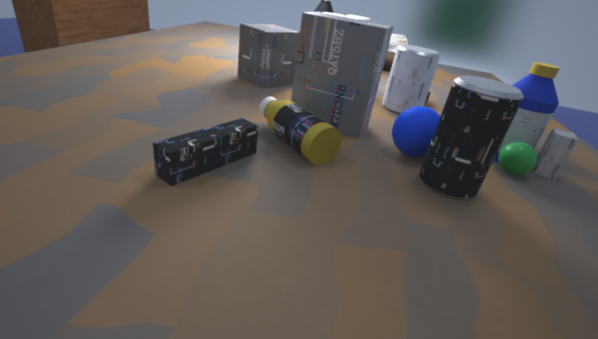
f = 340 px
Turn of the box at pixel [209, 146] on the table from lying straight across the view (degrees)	52
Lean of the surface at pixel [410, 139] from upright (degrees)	2
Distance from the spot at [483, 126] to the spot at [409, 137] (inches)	4.0
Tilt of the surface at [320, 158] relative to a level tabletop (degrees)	90
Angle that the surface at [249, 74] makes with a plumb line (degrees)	0
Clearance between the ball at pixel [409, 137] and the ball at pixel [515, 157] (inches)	3.2
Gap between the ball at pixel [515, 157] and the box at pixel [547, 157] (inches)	0.7
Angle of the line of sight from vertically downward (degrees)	61
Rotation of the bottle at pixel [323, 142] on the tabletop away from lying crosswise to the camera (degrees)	55
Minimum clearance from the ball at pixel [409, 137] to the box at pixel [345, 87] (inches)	1.6
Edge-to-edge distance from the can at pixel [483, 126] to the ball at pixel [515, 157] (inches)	2.9
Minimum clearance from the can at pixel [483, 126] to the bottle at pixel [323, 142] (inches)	3.9
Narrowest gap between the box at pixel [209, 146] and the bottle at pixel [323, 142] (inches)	1.4
